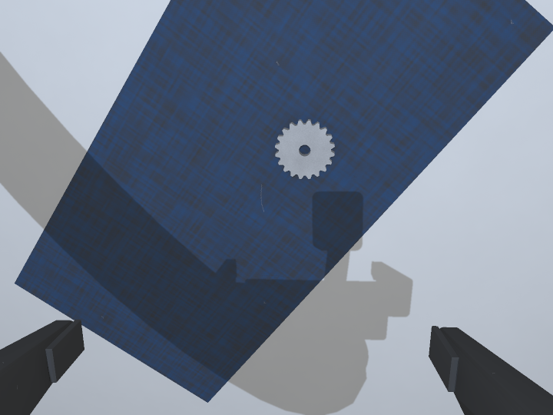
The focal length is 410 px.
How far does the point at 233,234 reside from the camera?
0.429 m

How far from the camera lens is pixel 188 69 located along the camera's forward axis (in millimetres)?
374

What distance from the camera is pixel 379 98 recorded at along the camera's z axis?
1.206ft

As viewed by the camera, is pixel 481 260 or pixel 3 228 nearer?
pixel 481 260

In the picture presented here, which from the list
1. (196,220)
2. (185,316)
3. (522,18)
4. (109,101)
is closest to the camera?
(522,18)

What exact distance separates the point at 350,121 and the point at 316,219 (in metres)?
0.102

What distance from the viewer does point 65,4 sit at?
36.5 centimetres

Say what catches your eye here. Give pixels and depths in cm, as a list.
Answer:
- gear [310,139]: 37.8 cm

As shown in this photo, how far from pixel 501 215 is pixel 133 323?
1.355 ft

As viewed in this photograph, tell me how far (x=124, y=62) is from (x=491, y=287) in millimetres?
422

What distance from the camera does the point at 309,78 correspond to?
0.367 metres

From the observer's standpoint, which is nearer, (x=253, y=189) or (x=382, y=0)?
(x=382, y=0)

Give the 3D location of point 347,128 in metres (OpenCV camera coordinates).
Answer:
(0.065, -0.072, 0.380)

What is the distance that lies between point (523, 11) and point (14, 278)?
22.61 inches

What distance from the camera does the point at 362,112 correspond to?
373 mm

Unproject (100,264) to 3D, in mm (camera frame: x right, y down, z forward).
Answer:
(-195, 63, 458)

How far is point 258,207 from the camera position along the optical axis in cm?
41.6

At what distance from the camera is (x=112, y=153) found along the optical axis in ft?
1.345
